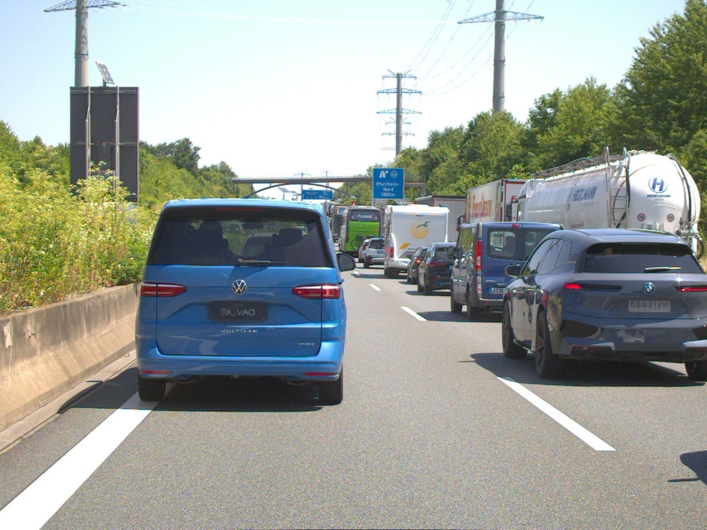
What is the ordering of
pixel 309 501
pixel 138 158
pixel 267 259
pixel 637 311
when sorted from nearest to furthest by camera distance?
pixel 309 501, pixel 267 259, pixel 637 311, pixel 138 158

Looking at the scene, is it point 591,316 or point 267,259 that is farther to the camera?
point 591,316

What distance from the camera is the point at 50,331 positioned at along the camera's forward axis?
14.9m

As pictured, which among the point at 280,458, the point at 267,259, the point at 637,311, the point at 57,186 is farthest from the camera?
the point at 57,186

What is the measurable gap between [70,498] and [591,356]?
8.40 m

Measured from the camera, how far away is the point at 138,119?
91.1 ft

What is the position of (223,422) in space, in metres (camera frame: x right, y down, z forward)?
(-1.08, 1.30, 12.63)

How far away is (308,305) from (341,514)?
478cm

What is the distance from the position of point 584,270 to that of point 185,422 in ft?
18.2

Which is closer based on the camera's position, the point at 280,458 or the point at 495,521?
the point at 495,521

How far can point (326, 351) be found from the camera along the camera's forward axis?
43.0 ft

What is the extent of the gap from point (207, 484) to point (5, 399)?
11.6ft

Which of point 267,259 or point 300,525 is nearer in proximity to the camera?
point 300,525

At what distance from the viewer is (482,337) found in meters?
24.0

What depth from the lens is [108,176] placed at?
25.5 meters

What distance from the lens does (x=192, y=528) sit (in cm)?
796

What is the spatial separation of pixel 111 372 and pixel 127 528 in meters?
9.46

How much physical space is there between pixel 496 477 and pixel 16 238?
237 inches

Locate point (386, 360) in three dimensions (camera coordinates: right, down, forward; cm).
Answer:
(42, 121, 1932)

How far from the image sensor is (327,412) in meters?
13.2

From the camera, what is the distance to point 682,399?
583 inches

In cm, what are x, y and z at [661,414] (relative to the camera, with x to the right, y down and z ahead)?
(276, 133, 1358)

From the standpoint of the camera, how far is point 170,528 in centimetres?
804
